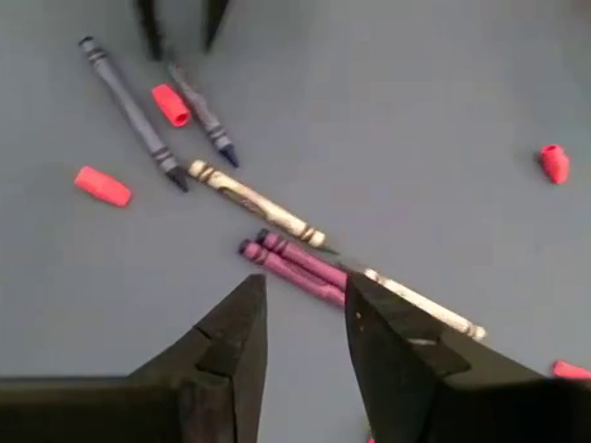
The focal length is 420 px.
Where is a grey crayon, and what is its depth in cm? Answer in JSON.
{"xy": [98, 58], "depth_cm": 20.8}
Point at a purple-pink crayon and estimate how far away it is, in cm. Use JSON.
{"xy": [255, 253], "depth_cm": 20.8}
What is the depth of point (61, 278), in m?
0.194
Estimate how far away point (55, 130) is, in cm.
20.4
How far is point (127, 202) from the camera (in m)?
0.204
